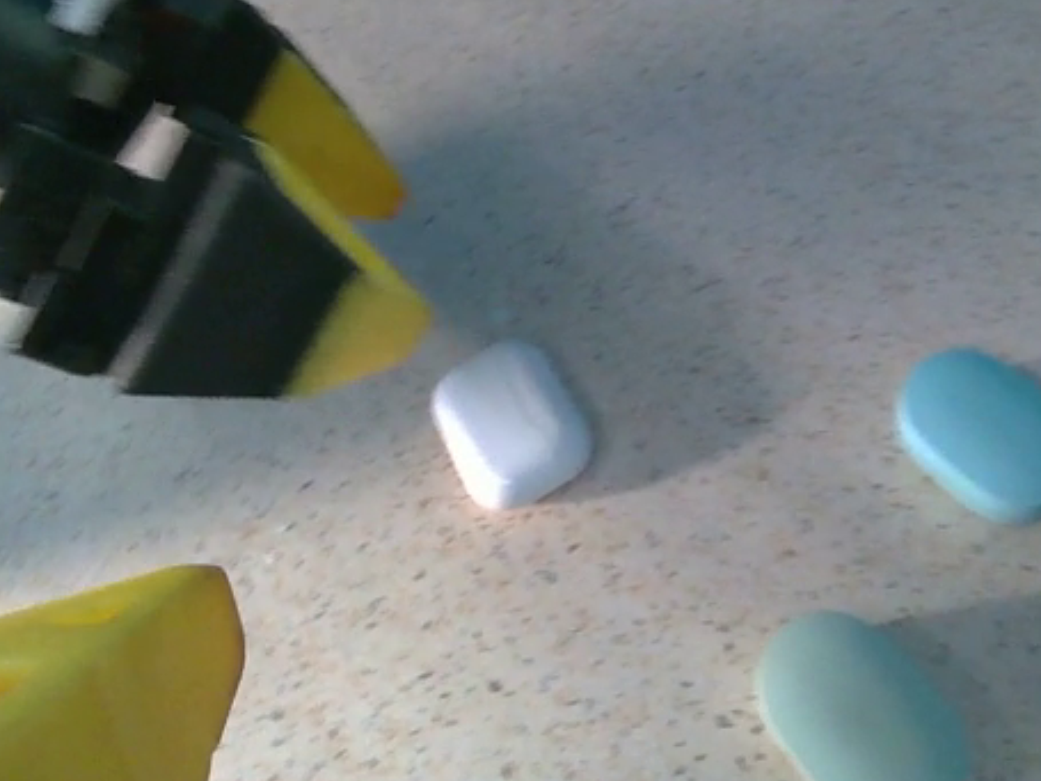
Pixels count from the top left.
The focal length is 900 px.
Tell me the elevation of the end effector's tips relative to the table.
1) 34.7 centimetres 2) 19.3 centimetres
2)
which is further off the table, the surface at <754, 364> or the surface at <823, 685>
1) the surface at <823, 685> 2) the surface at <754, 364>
1)
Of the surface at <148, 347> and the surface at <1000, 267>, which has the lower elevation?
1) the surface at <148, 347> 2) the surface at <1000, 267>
2)
